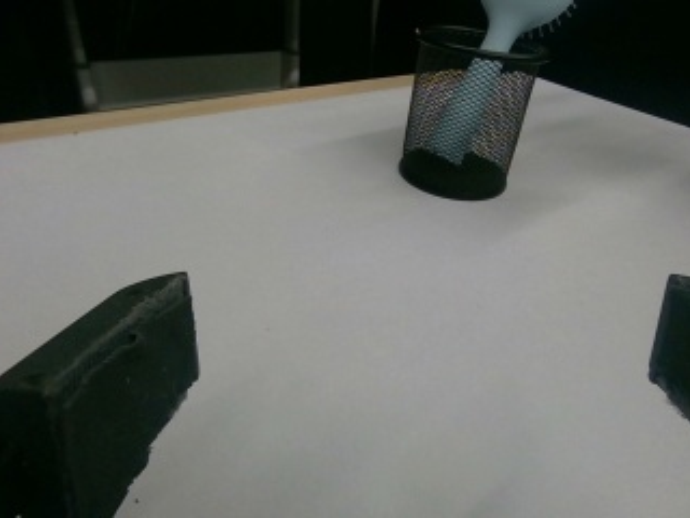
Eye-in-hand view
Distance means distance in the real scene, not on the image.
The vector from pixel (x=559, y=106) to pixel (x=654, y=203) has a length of 24.2 cm.
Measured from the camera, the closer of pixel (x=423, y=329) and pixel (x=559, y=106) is pixel (x=423, y=329).
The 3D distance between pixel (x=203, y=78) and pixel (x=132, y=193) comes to 166.4 cm.
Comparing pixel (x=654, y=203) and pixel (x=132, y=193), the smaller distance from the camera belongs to pixel (x=132, y=193).
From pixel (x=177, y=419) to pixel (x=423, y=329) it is 11.1 cm.
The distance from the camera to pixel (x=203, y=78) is 178.5 cm.
